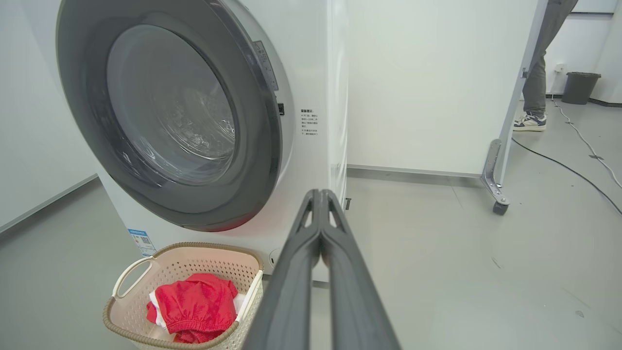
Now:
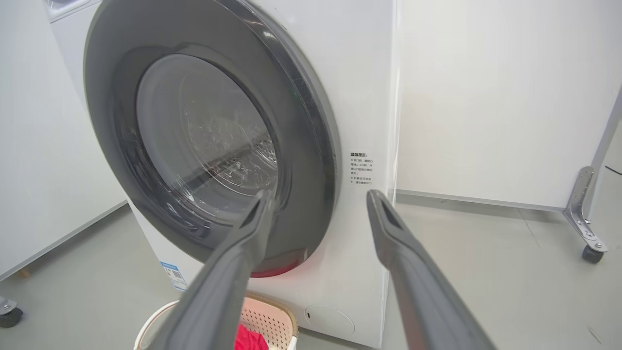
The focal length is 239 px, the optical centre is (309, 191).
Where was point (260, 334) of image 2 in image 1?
[231, 282]
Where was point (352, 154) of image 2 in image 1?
[302, 111]
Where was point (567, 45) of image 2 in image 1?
[478, 37]
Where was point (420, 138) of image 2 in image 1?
[366, 116]
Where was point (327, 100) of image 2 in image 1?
[281, 67]
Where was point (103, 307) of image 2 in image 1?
[69, 280]
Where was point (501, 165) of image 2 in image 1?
[431, 139]
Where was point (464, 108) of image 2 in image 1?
[400, 90]
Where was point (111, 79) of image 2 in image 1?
[85, 45]
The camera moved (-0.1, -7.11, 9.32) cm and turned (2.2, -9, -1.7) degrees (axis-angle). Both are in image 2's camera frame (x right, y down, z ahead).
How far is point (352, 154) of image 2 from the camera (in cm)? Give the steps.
In image 1: (302, 111)
Lens distortion: small
Corrected for the turn = (302, 111) rotated by (-2.2, 9, 1.7) degrees = (342, 121)
Parallax in y = 121 - 154 = -33 px
Pixels from centre = 121 - 191 = -70 px
Depth = (focal length × move down - pixels from centre × move ahead) / parallax = (239 × (-7.11) - (-70) × 9.32) / (-33) = (-1699.29 - (-652.4)) / (-33) = -1046.89 / (-33) = 31.7 cm
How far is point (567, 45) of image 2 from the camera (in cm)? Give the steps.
In image 1: (478, 37)
Lens distortion: too large to triangulate
Estimated depth ≈ 56.8 cm
